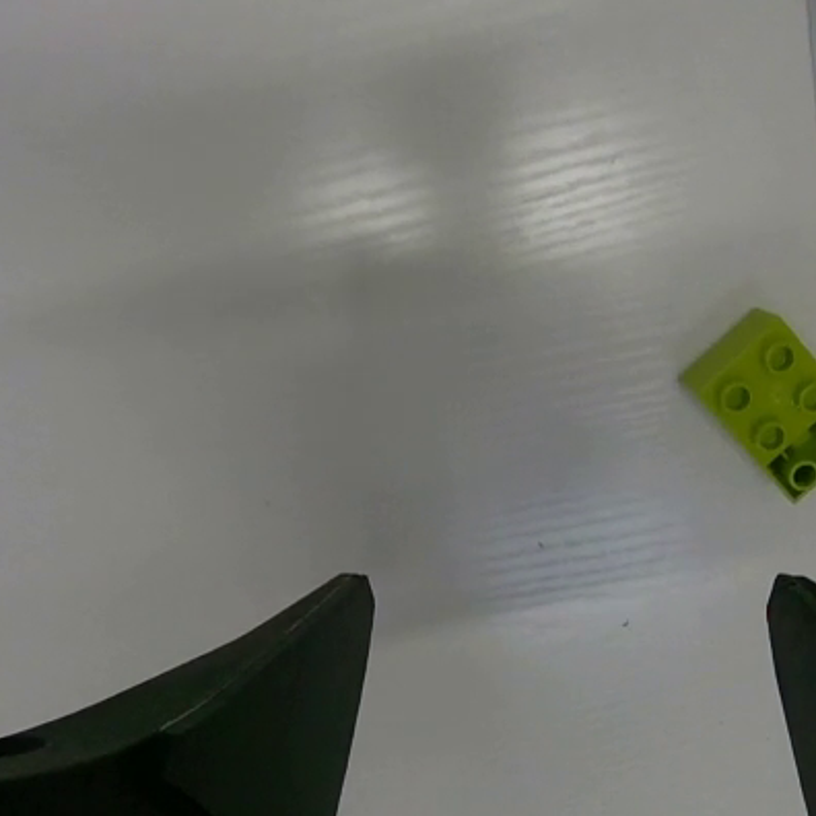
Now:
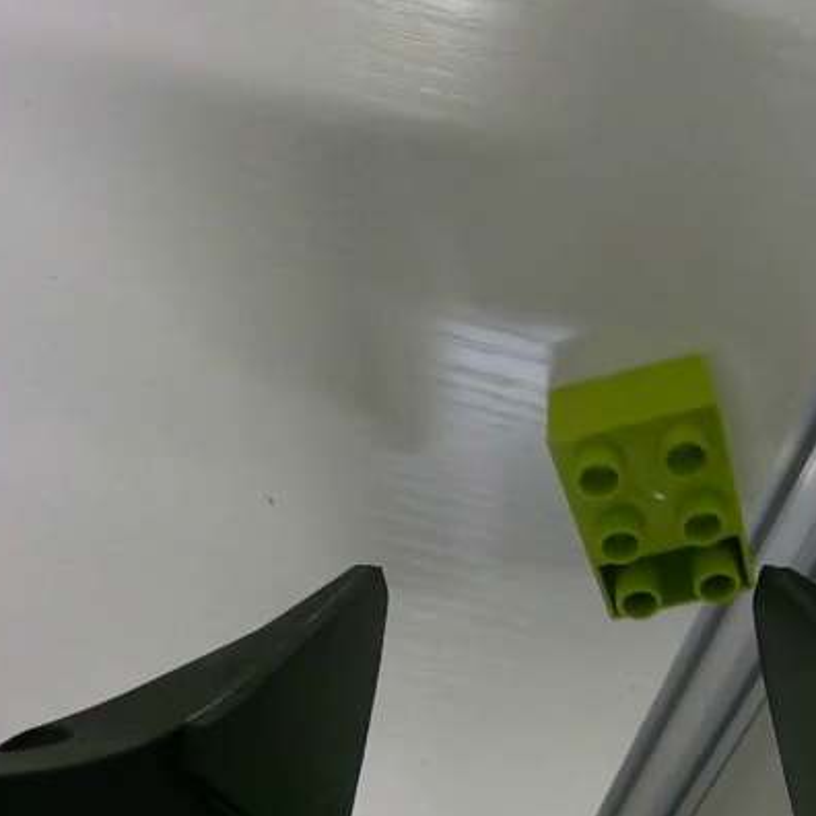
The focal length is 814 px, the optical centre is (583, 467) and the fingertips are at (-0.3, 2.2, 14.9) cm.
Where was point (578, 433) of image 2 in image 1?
[710, 383]
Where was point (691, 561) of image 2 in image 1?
out of view
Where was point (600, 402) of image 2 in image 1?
[713, 362]
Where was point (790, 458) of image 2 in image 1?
out of view
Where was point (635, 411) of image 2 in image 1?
[737, 353]
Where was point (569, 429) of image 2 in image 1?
[704, 384]
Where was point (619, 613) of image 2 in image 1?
[795, 490]
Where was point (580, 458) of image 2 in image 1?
[720, 391]
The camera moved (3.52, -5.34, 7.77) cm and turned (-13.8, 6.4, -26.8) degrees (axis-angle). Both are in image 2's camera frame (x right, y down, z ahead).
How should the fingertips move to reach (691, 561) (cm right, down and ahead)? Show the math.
Same point in image 1: out of view, so can't triangulate
Depth ≈ 16.4 cm
Right of the camera = (x - centre x) · depth / focal length = (691 - 583) · 16.4 / 814 = 2.2 cm
Down from the camera = (y - centre y) · depth / focal length = (561 - 467) · 16.4 / 814 = 1.9 cm
Offset = (right, down, depth) - fingertips = (2.2, 1.9, 16.4) - (-0.3, 2.2, 14.9) = (2.5, -0.3, 1.5) cm
If I closed now, would that point be between the fingertips? maybe
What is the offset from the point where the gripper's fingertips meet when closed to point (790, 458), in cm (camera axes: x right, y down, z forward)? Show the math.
Same point in image 1: out of view, so can't triangulate
Depth ≈ 17.2 cm
Right of the camera = (x - centre x) · depth / focal length = (790 - 583) · 17.2 / 814 = 4.4 cm
Down from the camera = (y - centre y) · depth / focal length = (458 - 467) · 17.2 / 814 = -0.2 cm
Offset = (right, down, depth) - fingertips = (4.4, -0.2, 17.2) - (-0.3, 2.2, 14.9) = (4.7, -2.4, 2.3) cm
If I closed now, would that point be between the fingertips? no
